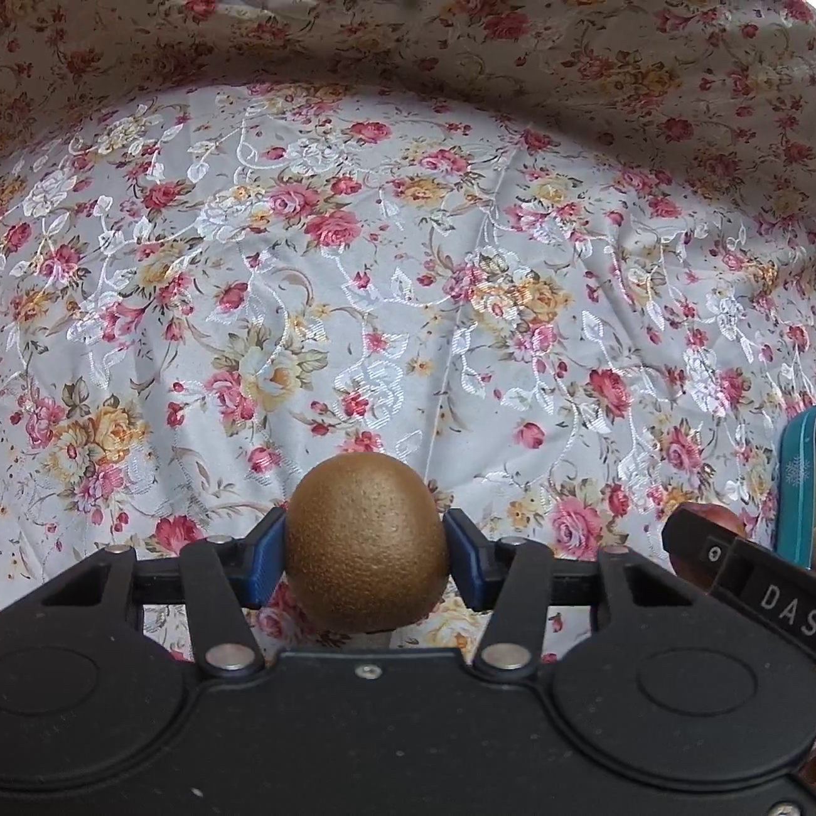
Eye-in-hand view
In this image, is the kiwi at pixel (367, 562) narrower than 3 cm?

No

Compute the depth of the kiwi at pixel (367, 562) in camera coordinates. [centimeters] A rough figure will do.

Roughly 12 cm

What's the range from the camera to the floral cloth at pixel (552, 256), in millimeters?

Roughly 238 mm

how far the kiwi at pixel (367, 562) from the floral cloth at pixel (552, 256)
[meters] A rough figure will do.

Roughly 0.20 m

